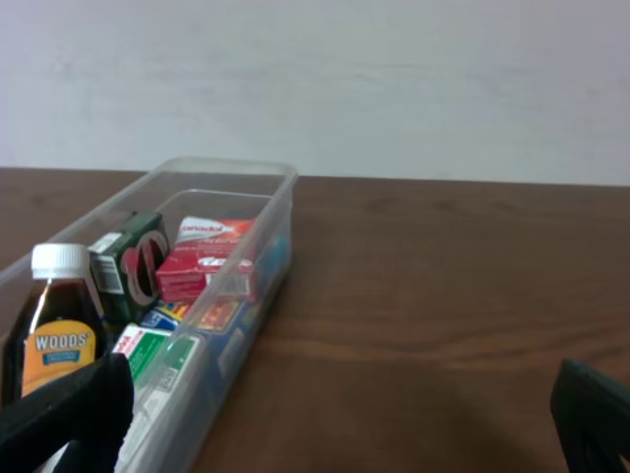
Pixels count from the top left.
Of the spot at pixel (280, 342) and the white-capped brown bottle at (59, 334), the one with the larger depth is the spot at pixel (280, 342).
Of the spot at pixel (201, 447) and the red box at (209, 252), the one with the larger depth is the red box at (209, 252).
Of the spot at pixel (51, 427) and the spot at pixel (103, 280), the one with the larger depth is the spot at pixel (103, 280).
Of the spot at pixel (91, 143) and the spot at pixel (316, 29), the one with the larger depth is the spot at pixel (91, 143).
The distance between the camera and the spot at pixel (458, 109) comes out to 0.544 metres.
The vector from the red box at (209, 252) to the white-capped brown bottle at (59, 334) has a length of 0.115 metres.
